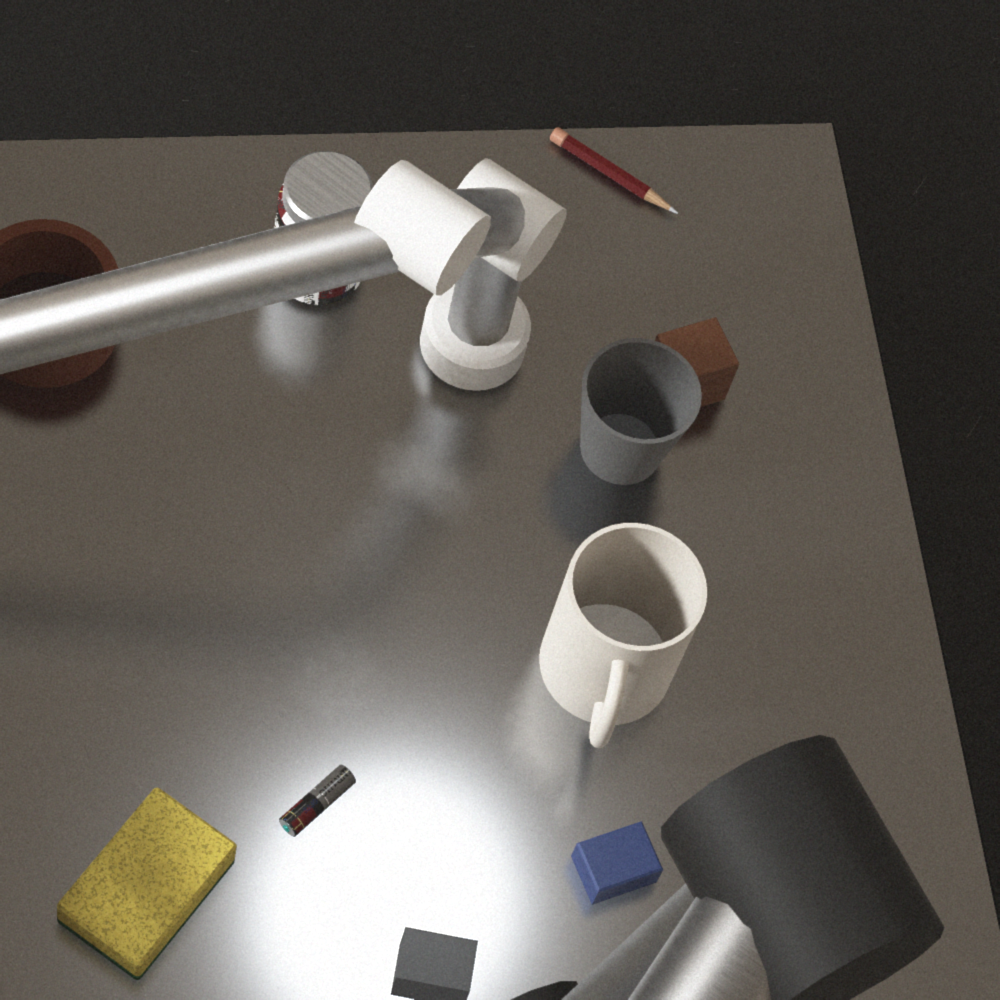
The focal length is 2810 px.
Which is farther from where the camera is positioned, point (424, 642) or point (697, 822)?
point (424, 642)

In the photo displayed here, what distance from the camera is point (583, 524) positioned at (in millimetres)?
1759

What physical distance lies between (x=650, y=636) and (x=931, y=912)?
0.54 m

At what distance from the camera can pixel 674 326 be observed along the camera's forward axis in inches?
72.28

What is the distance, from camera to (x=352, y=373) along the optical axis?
5.862 feet

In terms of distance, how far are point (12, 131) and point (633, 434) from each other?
1017mm

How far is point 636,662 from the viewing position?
5.304ft

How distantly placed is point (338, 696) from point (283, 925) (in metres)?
0.15

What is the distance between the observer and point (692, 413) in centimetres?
172.0

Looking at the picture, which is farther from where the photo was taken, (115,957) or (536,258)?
(536,258)

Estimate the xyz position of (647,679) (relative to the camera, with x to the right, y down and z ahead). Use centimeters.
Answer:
(8.6, 10.5, 164.3)

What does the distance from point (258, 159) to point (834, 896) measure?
2.740 feet

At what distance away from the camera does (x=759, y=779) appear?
3.930 feet

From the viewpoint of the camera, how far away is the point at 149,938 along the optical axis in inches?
61.77

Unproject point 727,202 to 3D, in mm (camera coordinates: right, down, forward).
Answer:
(153, -200, 1887)

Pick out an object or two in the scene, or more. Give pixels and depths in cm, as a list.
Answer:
- cup (635, 408): 178.9 cm
- battery (317, 800): 163.5 cm

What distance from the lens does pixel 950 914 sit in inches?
65.78

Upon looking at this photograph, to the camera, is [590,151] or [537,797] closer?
[537,797]
